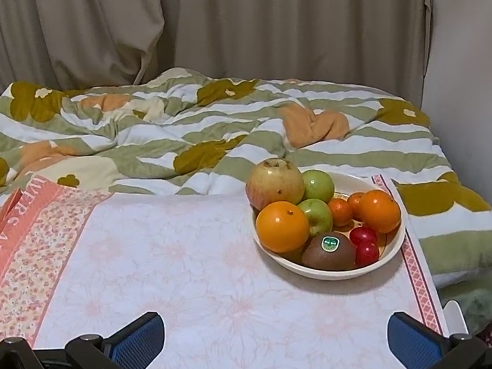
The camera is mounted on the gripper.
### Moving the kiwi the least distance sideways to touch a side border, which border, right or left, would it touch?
right

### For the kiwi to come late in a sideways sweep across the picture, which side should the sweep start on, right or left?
left

